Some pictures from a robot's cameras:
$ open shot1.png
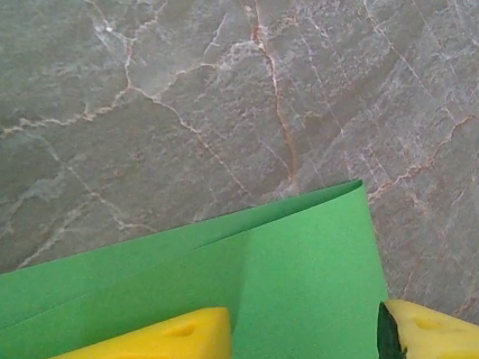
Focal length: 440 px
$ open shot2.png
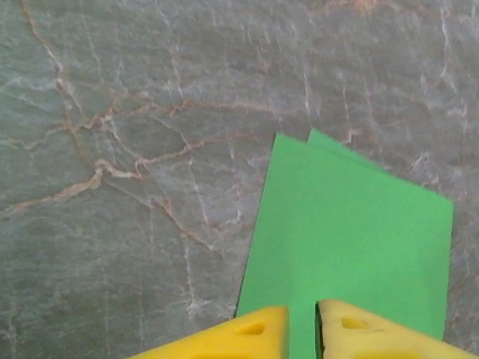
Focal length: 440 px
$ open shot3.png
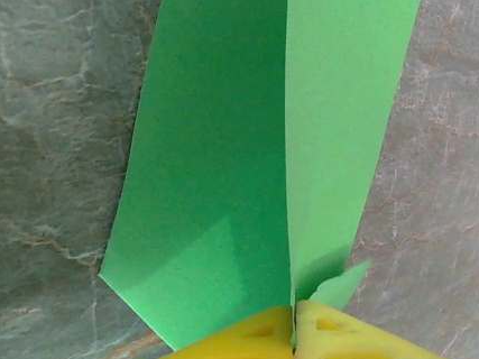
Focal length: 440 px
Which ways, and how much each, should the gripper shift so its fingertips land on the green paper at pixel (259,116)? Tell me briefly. I'd say 0.01 metres left, 0.03 metres up and 0.04 metres forward.
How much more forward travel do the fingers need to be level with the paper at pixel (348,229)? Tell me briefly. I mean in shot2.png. Roughly 0.09 metres.
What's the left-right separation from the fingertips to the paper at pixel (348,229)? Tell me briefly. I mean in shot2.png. Close to 0.02 metres right.
